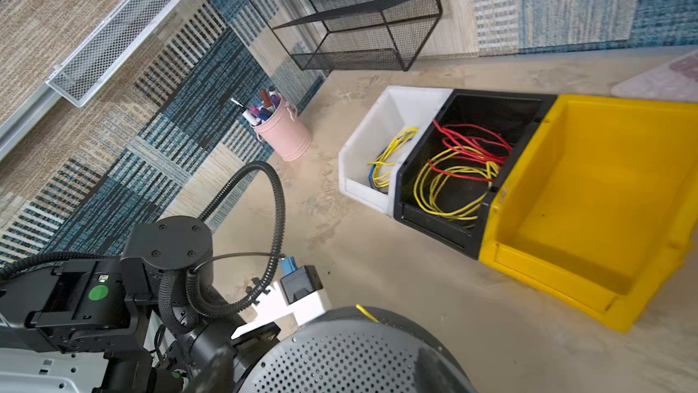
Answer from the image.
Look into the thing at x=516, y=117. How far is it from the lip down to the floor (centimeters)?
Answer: ~7.4 cm
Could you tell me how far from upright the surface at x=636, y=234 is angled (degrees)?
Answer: ~89 degrees
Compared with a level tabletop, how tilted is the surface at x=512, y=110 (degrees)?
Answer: ~67 degrees
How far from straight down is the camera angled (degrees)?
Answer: ~46 degrees
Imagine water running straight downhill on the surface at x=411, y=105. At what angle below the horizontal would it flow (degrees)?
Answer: ~81 degrees
